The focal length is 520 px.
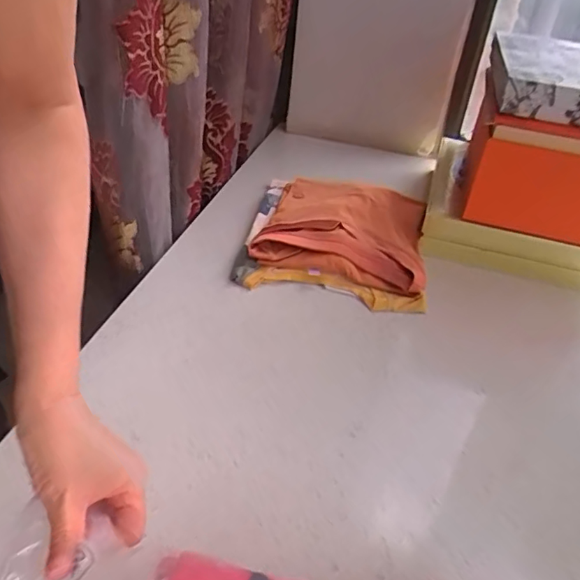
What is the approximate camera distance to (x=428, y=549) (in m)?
0.425

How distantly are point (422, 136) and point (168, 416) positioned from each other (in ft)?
2.559

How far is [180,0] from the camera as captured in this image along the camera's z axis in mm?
603

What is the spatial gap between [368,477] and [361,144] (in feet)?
2.833

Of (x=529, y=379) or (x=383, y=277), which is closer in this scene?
(x=383, y=277)

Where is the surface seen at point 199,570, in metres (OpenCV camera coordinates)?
(-0.053, 0.165, 0.305)

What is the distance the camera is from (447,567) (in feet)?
1.360

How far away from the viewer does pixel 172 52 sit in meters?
0.634

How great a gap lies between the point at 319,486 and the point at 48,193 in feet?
1.078

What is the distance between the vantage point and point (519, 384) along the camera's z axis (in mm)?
817

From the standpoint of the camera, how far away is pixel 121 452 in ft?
1.184

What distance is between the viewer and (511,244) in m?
0.711

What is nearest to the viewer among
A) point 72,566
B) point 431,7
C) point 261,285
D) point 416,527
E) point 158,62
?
point 72,566

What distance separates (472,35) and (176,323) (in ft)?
2.452

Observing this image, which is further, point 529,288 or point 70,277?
point 529,288

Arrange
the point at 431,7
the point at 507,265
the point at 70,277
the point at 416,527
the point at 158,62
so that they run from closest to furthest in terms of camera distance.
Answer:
1. the point at 70,277
2. the point at 416,527
3. the point at 158,62
4. the point at 507,265
5. the point at 431,7

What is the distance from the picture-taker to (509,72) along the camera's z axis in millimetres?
635

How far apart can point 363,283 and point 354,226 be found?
10.2 centimetres

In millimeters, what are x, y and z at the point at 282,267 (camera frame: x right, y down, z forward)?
(-10, -30, 707)

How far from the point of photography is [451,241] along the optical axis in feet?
2.540

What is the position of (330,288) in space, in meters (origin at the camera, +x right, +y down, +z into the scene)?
(0.055, -0.002, 0.692)

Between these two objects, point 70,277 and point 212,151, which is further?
point 212,151

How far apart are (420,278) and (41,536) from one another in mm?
508
